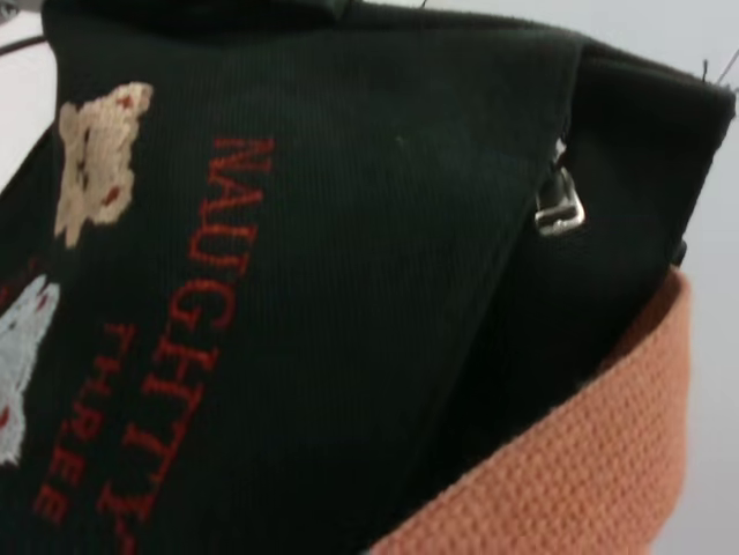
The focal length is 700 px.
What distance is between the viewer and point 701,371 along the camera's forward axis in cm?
49.0

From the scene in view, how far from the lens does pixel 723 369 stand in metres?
0.485

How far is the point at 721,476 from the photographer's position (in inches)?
18.10

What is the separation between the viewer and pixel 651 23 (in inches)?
23.25

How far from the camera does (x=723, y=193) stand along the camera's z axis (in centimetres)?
52.6

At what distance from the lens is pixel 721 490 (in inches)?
17.97

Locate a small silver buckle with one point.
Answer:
(560,213)

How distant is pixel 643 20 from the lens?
59.5cm
